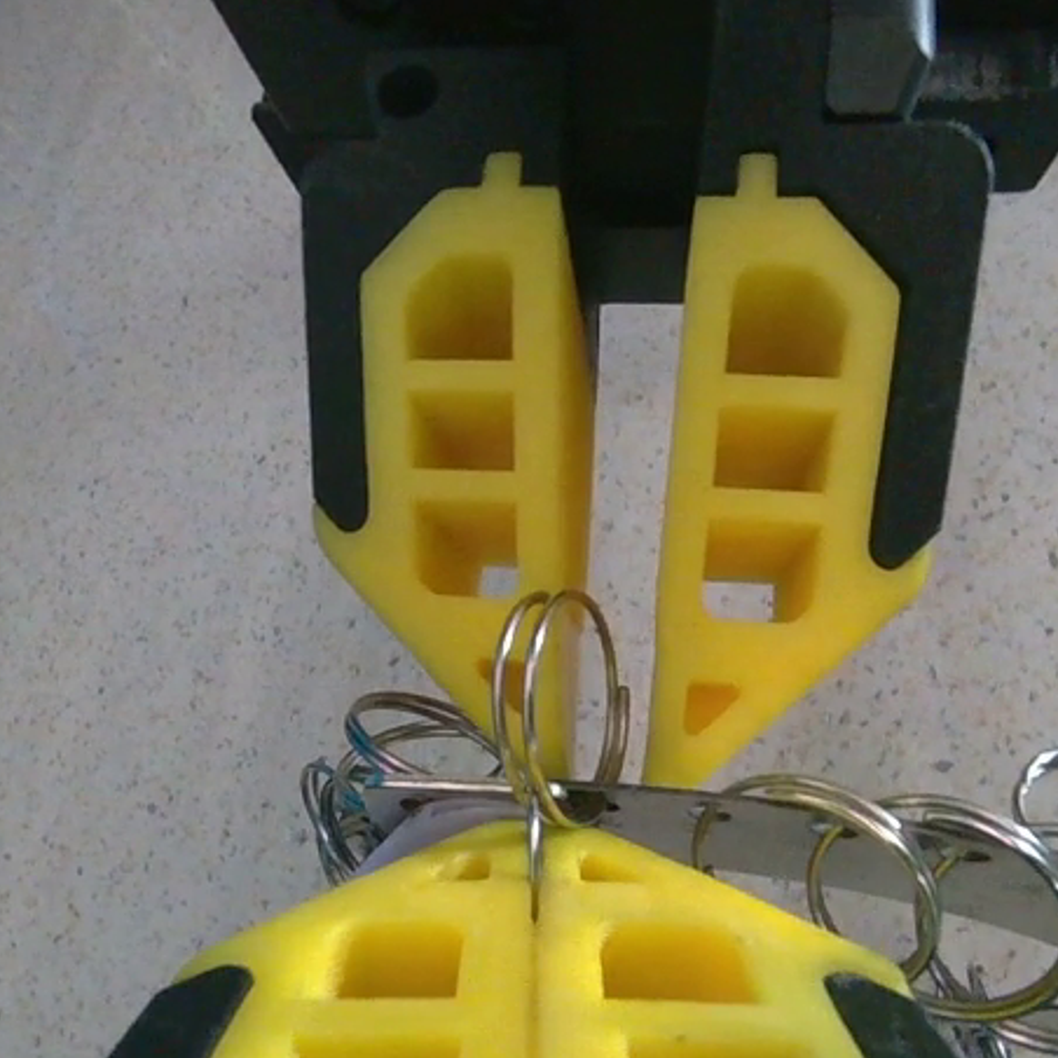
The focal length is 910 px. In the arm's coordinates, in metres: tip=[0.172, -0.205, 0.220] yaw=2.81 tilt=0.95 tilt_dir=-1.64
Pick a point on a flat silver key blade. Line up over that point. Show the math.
Flat silver key blade: at (829, 825)
Going straight down, the gripper lands at: (779, 926)
Offset right in the picture ≈ 0.028 m
Offset up in the picture ≈ 0.005 m
Picture right, in the arm's axes = (cos(yaw), sin(yaw)) = (cos(2.81), sin(2.81)) = (-0.946, 0.326)
Picture up, in the arm's axes = (-sin(yaw), cos(yaw)) = (-0.326, -0.946)
Move = offset right * picture right + offset up * picture up = 0.028 * (-0.946, 0.326) + 0.005 * (-0.326, -0.946) = (-0.028, 0.004) m
Target = tip + move = (0.172, -0.205) + (-0.028, 0.004) = (0.144, -0.201) m
Length of the move = sqrt((-0.028)^2 + 0.004^2) = 0.028 m
Lined up to begin with (within 0.02 m)? 0.028 >= 0.02, so no
